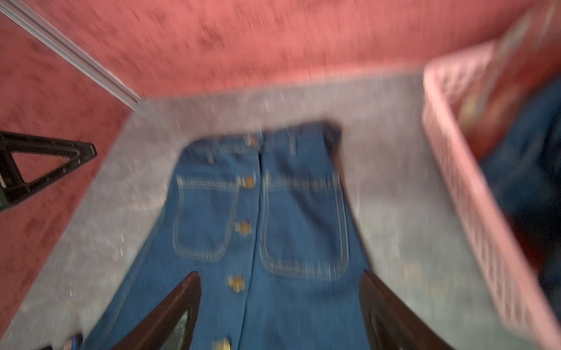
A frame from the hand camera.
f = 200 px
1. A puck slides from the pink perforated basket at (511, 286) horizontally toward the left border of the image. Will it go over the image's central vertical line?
yes
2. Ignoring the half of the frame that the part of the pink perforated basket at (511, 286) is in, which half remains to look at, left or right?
left
